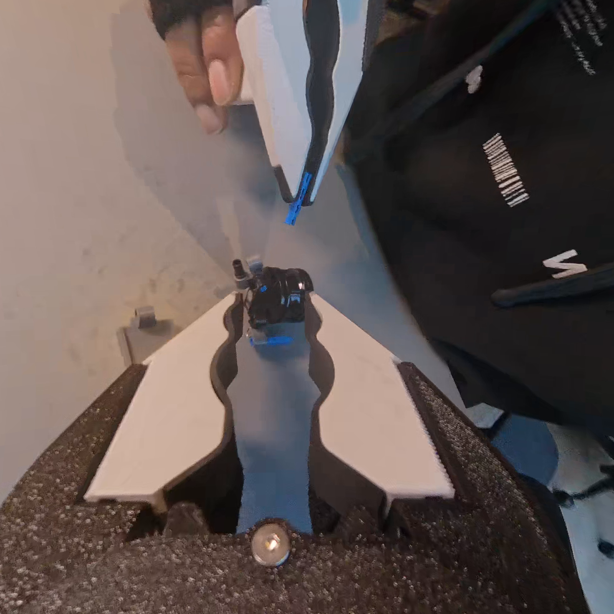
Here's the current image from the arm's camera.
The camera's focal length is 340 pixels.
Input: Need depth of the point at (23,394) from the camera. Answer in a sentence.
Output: From the viewpoint of this photo, the point at (23,394) is 11.9 cm away.
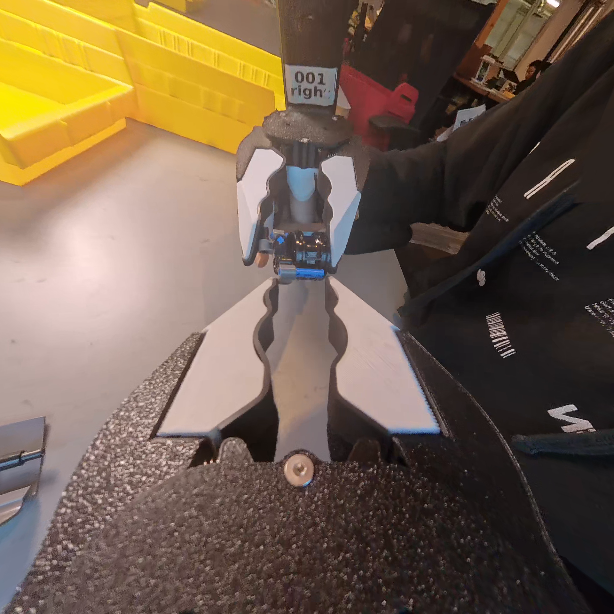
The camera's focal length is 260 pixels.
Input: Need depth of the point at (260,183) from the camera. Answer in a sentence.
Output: From the viewpoint of this photo, the point at (260,183) is 17.7 cm away.
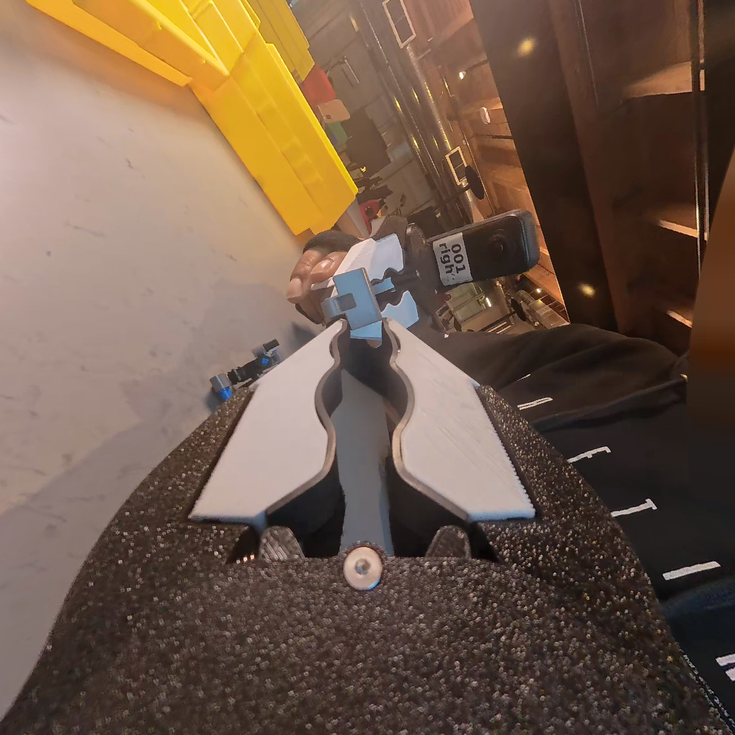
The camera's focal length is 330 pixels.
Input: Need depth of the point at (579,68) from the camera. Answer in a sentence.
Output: From the viewpoint of this photo, the point at (579,68) is 293.2 cm away.
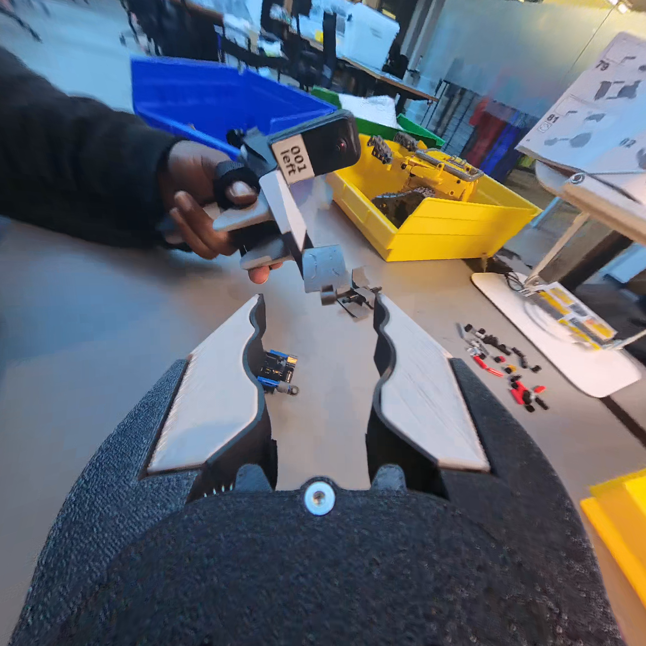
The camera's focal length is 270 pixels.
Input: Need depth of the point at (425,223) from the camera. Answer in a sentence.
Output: From the viewpoint of this photo, the point at (425,223) is 35.3 cm away.
